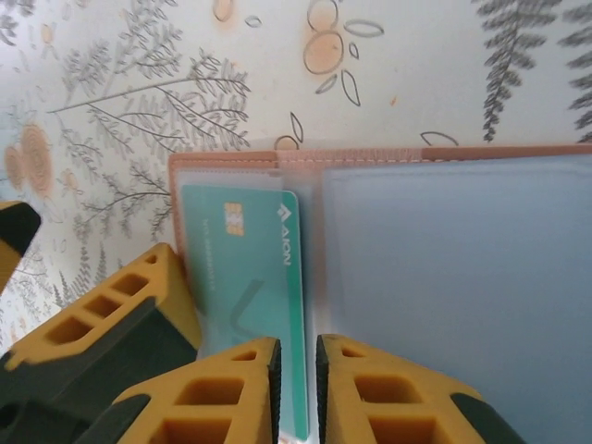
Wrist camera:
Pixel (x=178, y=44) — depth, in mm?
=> 134
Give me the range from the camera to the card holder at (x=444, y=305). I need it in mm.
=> 92
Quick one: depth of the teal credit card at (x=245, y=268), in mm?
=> 130
